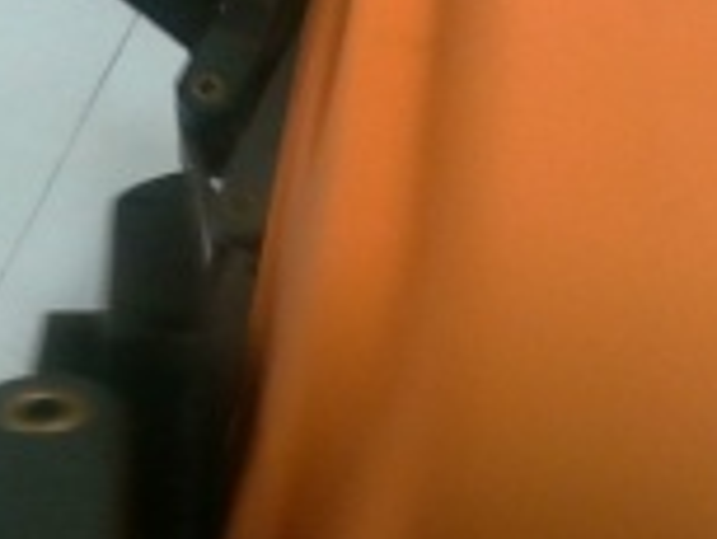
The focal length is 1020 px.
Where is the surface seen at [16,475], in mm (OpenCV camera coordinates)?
(-25, 15, 71)

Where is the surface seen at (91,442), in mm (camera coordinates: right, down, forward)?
(-21, 13, 76)

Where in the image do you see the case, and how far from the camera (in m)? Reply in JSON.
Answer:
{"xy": [513, 311], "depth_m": 0.053}

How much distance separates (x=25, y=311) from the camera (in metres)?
0.323

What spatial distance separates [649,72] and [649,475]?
0.021m

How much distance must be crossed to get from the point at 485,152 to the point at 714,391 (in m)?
0.017

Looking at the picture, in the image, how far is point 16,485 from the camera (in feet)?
0.229

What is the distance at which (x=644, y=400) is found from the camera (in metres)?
0.053

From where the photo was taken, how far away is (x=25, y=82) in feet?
1.310

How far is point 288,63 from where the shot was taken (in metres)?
0.159

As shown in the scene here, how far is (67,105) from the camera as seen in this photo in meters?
0.410

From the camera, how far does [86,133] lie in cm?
40.9

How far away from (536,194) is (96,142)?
0.375 metres

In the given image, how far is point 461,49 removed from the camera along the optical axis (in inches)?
2.29
